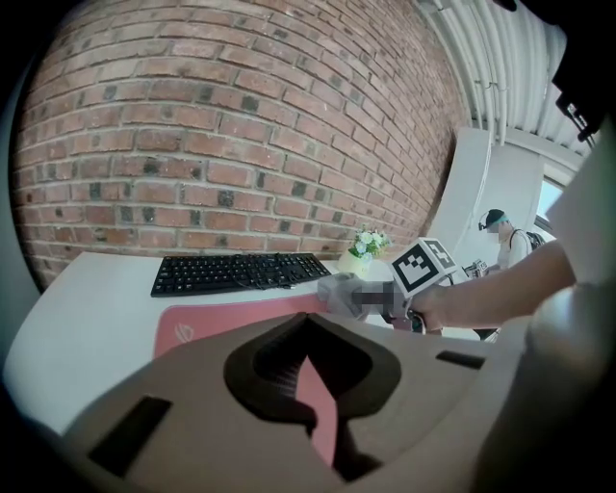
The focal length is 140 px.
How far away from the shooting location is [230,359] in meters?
0.049

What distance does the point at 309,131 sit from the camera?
33.5 cm

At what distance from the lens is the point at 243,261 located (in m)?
0.355

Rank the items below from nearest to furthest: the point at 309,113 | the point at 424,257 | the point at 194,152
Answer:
the point at 424,257, the point at 194,152, the point at 309,113

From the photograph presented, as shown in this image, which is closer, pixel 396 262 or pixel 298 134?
pixel 396 262

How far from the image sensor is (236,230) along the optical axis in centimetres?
37.2

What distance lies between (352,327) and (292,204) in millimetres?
382

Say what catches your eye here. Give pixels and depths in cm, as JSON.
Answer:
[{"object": "brick wall", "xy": [222, 144], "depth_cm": 26.4}, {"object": "keyboard", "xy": [237, 272], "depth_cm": 31.5}]

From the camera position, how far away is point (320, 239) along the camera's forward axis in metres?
0.532

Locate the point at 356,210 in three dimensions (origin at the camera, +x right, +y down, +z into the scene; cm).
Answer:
(20.3, -13.2, 55.5)

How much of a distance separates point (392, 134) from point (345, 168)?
0.300 m

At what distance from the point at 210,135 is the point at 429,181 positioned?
1.207 metres

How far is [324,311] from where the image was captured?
12.21 inches

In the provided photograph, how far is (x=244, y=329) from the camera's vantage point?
0.078 meters

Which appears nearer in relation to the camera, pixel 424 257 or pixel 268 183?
pixel 424 257

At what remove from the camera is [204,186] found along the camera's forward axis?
0.286 meters

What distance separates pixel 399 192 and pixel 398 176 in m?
0.088

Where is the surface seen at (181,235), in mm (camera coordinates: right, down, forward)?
(-316, -20, 303)
